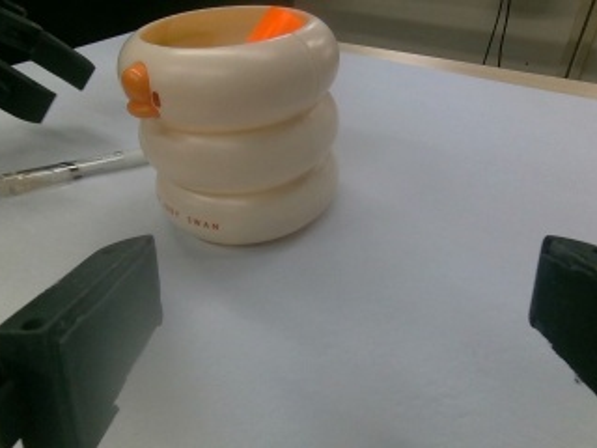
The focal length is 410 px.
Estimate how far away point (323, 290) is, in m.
0.188
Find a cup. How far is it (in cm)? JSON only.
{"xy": [234, 122], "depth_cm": 16.6}
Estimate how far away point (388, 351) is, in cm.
16.1
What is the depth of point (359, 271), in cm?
19.7
